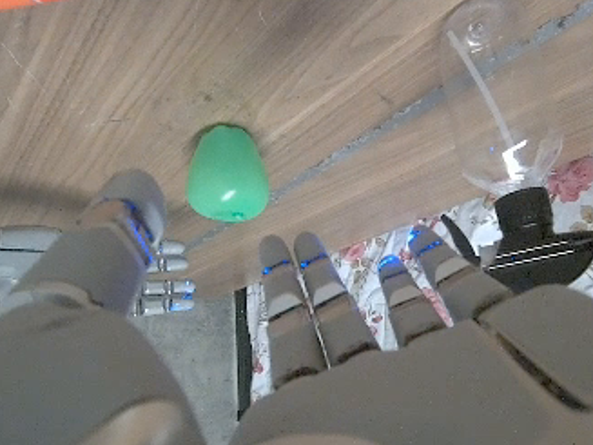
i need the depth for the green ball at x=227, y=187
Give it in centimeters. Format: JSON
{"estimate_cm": 32.7}
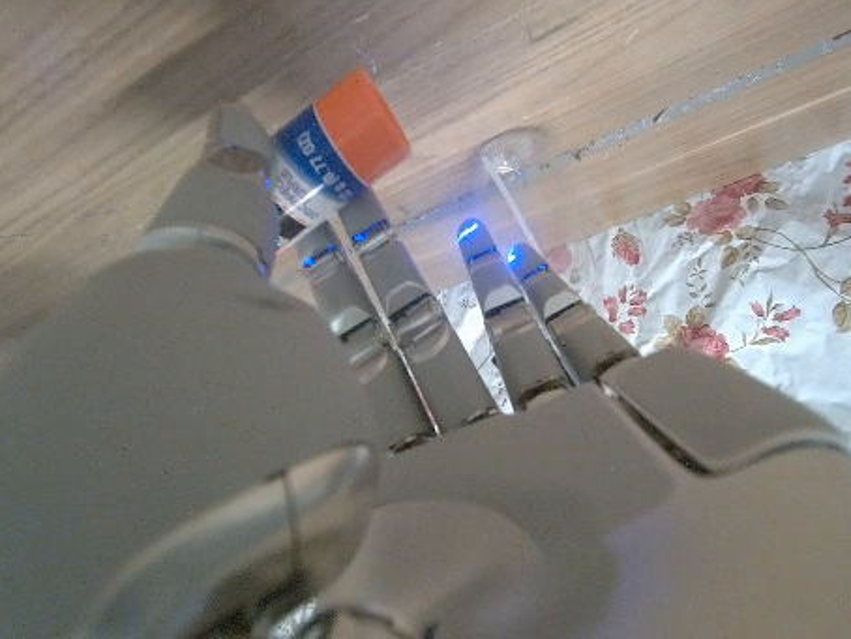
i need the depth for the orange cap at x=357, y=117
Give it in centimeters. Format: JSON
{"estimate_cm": 11.9}
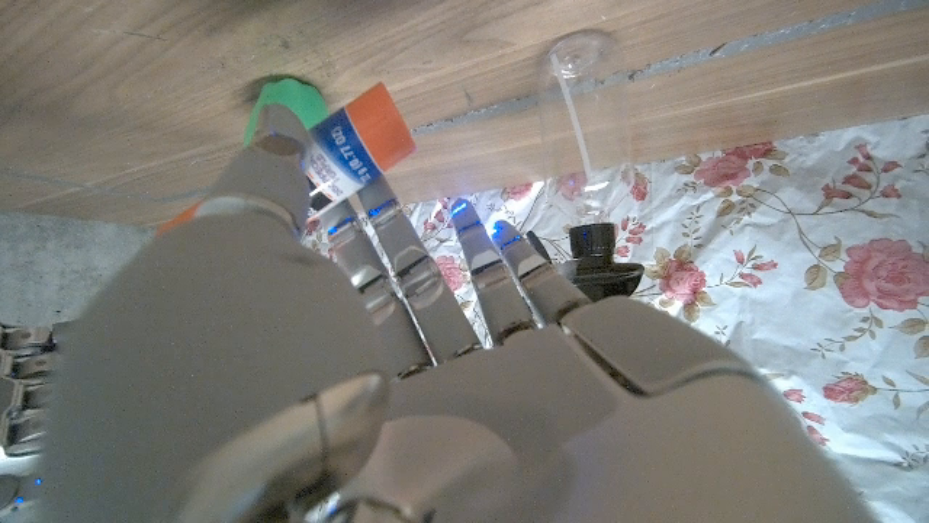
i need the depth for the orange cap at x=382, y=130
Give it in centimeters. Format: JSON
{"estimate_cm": 12.3}
